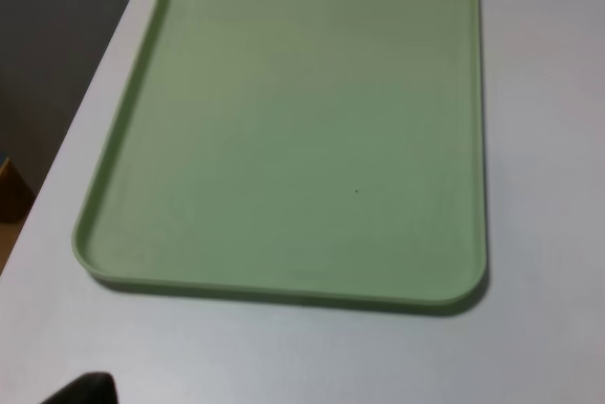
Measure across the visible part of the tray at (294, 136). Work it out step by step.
Physical size ≈ 26.8 cm
Edges: (102, 155), (483, 155)
Size in pixels = 483 − 102 = 381 px
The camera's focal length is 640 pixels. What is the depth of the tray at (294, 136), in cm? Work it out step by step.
Depth = focal length × physical size / size in pixels = 640 × 26.8 / 381 = 45.0 cm
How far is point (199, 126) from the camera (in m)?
0.472
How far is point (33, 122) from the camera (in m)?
1.101
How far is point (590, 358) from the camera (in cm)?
37.4
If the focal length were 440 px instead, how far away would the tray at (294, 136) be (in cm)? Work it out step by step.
Depth = focal length × physical size / size in pixels = 440 × 26.8 / 381 = 31.0 cm
